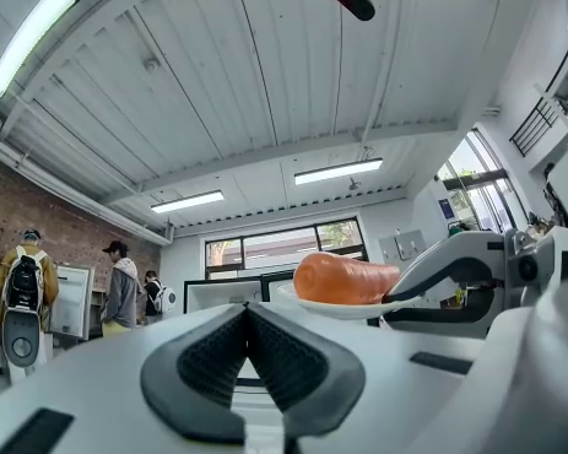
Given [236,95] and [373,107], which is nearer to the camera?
[236,95]

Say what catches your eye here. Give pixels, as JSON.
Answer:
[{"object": "carrot", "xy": [345, 276]}]

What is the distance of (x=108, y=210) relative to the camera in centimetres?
212.1

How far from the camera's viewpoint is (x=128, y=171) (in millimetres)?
1961

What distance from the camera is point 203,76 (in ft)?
3.993

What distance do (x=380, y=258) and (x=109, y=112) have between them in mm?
4458

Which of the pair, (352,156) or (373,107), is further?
(352,156)

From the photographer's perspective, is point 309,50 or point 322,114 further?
point 322,114

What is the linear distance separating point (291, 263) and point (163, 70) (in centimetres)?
378.1

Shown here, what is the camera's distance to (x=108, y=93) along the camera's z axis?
987mm

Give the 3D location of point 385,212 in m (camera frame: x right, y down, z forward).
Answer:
(2.233, -0.282, 3.959)

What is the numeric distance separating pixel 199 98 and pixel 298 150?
4.136 ft

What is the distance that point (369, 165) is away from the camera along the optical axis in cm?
231.2

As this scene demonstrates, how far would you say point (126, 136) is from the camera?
148.8 cm

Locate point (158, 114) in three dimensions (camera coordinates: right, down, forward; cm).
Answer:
(-122.5, -115.3, 140.5)

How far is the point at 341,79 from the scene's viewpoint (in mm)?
1515

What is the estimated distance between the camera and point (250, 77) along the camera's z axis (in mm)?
1353

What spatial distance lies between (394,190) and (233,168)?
354.4 centimetres
